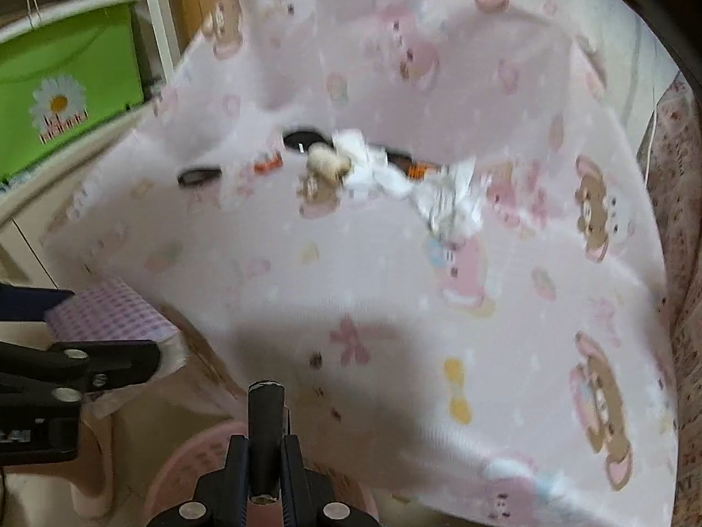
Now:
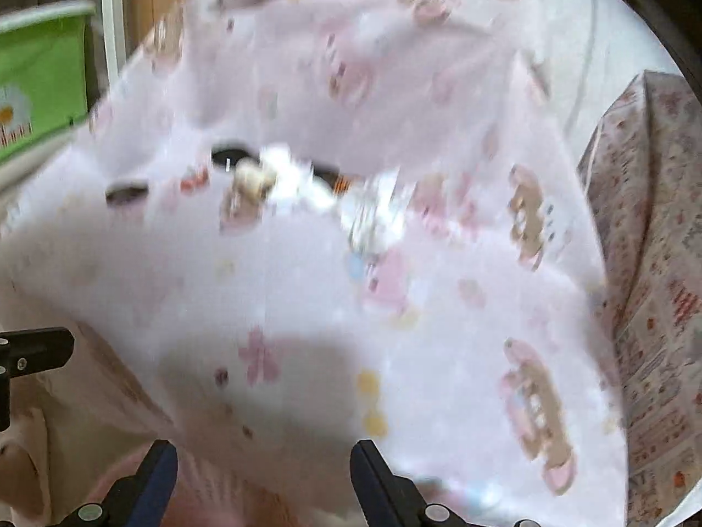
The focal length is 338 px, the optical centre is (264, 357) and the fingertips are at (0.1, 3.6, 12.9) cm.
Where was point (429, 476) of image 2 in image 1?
[504, 464]
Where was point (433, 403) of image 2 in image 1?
[510, 392]
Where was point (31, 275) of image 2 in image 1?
[106, 259]
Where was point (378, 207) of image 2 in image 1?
[457, 195]
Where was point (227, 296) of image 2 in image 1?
[314, 280]
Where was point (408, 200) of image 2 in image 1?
[486, 189]
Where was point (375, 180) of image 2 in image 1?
[453, 168]
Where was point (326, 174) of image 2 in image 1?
[400, 160]
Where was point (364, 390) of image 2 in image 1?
[450, 377]
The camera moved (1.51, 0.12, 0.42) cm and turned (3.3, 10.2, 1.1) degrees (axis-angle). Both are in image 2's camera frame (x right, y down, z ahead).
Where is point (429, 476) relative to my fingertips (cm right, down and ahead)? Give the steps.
In image 1: (504, 464)
Lens distortion: too large to triangulate
Estimated depth ≈ 12.4 cm
Right of the camera ≈ 6.9 cm
Down from the camera ≈ 5.0 cm
Offset = (right, down, depth) - fingertips = (6.9, 5.0, 12.4) - (0.1, 3.6, 12.9) = (6.8, 1.4, -0.5) cm
If I closed now, would that point be between the fingertips? no
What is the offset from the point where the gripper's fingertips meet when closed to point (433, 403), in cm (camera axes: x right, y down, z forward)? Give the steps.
In image 1: (510, 392)
Lens distortion: too large to triangulate
Estimated depth ≈ 14.6 cm
Right of the camera ≈ 8.0 cm
Down from the camera ≈ 2.2 cm
Offset = (right, down, depth) - fingertips = (8.0, 2.2, 14.6) - (0.1, 3.6, 12.9) = (7.9, -1.4, 1.7) cm
If I closed now, would that point be between the fingertips? no
